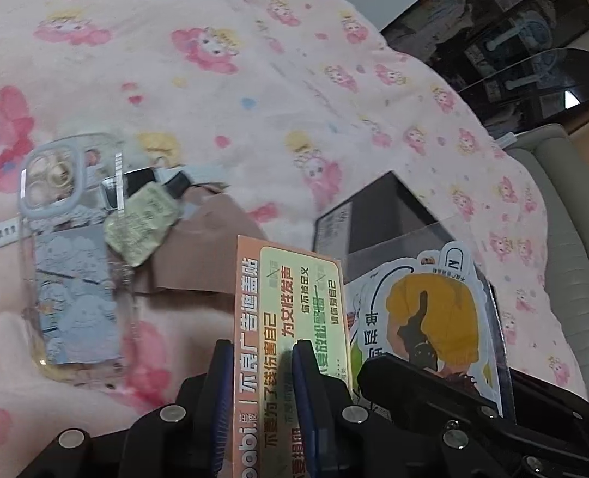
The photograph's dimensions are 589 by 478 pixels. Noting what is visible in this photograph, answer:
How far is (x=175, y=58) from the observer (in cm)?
32.5

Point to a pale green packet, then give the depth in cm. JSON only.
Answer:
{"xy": [140, 229], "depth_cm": 19.3}

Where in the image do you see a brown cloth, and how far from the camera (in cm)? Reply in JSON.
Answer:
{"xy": [208, 243], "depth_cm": 20.8}

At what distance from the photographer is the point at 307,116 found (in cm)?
43.1

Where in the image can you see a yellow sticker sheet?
[431, 319]

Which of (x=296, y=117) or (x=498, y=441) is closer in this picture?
(x=498, y=441)

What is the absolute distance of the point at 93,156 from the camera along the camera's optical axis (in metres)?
0.205

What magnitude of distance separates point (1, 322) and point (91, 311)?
0.064 metres

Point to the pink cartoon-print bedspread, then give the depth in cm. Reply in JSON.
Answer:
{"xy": [99, 47], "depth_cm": 25.0}

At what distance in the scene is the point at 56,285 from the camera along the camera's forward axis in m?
0.161

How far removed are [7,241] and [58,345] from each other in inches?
3.03

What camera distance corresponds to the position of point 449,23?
151.5cm

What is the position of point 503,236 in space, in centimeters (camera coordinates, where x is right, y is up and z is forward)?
(58.9, 1.8, 81.2)

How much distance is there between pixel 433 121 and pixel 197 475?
94.4cm

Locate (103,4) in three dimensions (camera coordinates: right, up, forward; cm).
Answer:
(-21.8, 29.5, 28.3)

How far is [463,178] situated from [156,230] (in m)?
0.857

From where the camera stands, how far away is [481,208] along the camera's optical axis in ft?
2.706

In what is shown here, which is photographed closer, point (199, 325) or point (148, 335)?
point (148, 335)

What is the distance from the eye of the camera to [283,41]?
58.6 cm

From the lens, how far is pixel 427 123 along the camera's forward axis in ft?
2.662

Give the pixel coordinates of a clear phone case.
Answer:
(74, 259)

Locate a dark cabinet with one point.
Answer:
[508,8]
